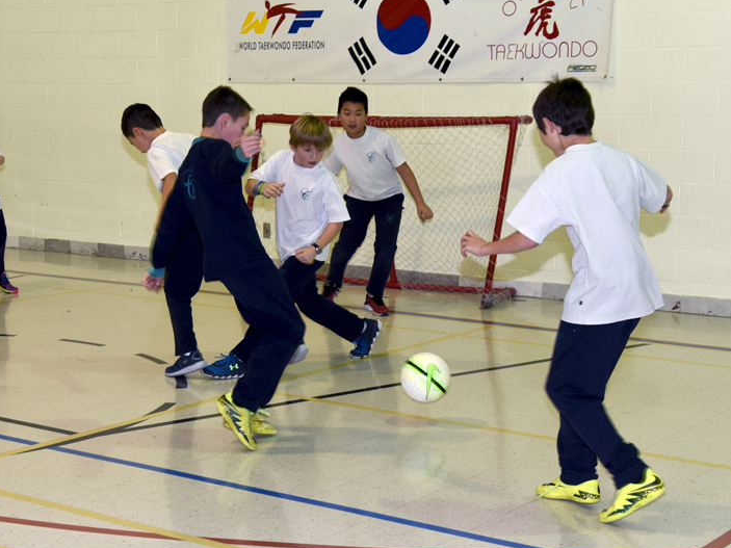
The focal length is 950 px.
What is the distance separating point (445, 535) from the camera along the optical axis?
3.62 metres

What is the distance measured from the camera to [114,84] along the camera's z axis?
1138 centimetres

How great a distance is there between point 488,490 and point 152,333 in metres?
3.91

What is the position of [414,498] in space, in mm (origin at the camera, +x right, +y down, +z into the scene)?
(207, 951, 4013)

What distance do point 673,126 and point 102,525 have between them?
6285 millimetres

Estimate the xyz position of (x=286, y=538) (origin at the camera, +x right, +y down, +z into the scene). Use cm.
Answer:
(-30, 99, 357)

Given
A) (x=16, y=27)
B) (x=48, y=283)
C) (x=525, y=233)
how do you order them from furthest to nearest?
(x=16, y=27), (x=48, y=283), (x=525, y=233)

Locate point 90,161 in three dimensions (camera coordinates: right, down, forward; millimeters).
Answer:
(-3369, -1379, 11711)

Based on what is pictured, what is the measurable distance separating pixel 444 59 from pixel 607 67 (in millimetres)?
1635

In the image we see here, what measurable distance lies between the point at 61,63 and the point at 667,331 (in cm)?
807

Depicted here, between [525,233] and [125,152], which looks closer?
[525,233]

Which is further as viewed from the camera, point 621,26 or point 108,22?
point 108,22

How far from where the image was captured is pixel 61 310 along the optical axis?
325 inches

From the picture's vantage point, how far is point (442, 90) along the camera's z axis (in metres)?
9.35

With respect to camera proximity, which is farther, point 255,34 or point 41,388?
point 255,34

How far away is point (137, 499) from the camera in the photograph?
3.97 m

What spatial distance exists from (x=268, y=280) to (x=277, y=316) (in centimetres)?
18

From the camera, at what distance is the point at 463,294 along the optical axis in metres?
9.29

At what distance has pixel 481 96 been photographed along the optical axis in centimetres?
915

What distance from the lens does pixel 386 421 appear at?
202 inches

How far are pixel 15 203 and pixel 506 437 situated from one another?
938 centimetres

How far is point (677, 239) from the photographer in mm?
8342

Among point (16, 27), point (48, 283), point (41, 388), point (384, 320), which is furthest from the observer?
point (16, 27)
